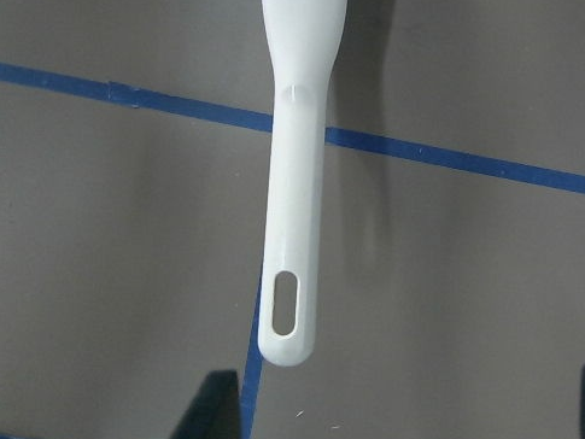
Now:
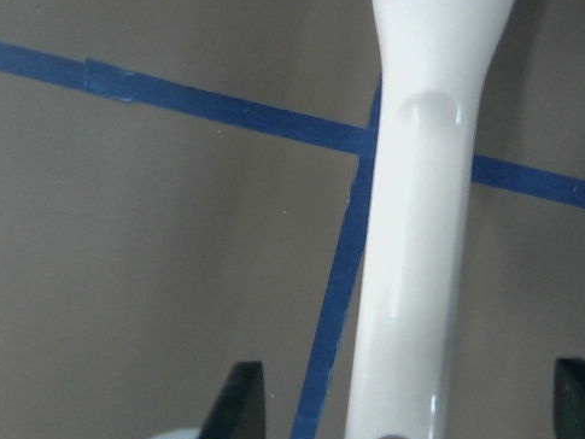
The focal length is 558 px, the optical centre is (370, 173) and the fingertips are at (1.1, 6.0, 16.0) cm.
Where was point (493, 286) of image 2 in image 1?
[378, 219]
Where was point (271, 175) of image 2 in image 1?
[227, 152]
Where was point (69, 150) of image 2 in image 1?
[99, 142]
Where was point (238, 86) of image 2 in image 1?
[203, 93]
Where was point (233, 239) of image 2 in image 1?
[204, 199]
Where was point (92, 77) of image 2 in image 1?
[113, 93]
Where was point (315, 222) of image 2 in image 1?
[255, 183]
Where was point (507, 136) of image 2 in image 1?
[374, 119]
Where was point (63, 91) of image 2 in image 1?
[96, 103]
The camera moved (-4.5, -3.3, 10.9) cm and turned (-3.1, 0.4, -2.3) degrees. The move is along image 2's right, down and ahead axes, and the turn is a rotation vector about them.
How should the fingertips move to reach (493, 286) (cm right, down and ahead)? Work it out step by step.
In image 1: (378, 219)
Lens distortion: small
Without the rotation = (378, 219) rotated by (3.1, -0.4, 2.3) degrees = (373, 189)
Parallax in x = 373 - 493 = -120 px
Pixels from centre = 373 - 370 = 3 px
Depth = (focal length * move right - pixels from centre * move ahead) / parallax = (558 * (-4.5) - 3 * 10.9) / (-120) = (-2511 - 32.7) / (-120) = -2543.7 / (-120) = 21.2 cm
Right of the camera = (x - centre x) * depth / focal length = (493 - 370) * 21.2 / 558 = 4.7 cm
Down from the camera = (y - centre y) * depth / focal length = (286 - 173) * 21.2 / 558 = 4.3 cm
Offset = (right, down, depth) - fingertips = (4.7, 4.3, 21.2) - (1.1, 6.0, 16.0) = (3.6, -1.7, 5.2) cm
Would closing now pinch that exact spot? no
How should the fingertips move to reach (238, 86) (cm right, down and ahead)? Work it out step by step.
In image 1: (203, 93)
Lens distortion: small
Without the rotation = (203, 93) rotated by (3.1, -0.4, 2.3) degrees = (201, 55)
Parallax in x = 201 - 238 = -37 px
Pixels from centre = 201 - 370 = -169 px
Depth = (focal length * move right - pixels from centre * move ahead) / parallax = (558 * (-4.5) - (-169) * 10.9) / (-37) = (-2511 - (-1842.1)) / (-37) = -668.9 / (-37) = 18.1 cm
Right of the camera = (x - centre x) * depth / focal length = (238 - 370) * 18.1 / 558 = -4.3 cm
Down from the camera = (y - centre y) * depth / focal length = (86 - 173) * 18.1 / 558 = -2.8 cm
Offset = (right, down, depth) - fingertips = (-4.3, -2.8, 18.1) - (1.1, 6.0, 16.0) = (-5.4, -8.8, 2.1) cm
Would closing now pinch that exact spot? no
